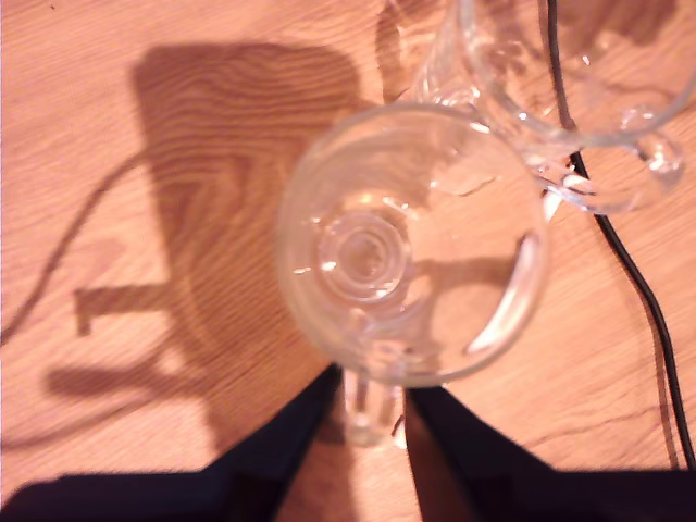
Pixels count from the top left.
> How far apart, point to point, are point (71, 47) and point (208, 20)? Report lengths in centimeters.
~5.8 centimeters
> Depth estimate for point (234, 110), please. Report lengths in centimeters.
The depth is 21.5 centimeters.
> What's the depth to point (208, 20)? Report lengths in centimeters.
About 21.4 centimeters from the camera.
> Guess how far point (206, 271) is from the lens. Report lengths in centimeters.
It's 21.2 centimeters away.
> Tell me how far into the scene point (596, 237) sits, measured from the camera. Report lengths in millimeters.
I'd estimate 235 millimeters.
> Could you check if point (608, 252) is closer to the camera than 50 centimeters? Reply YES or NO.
YES.
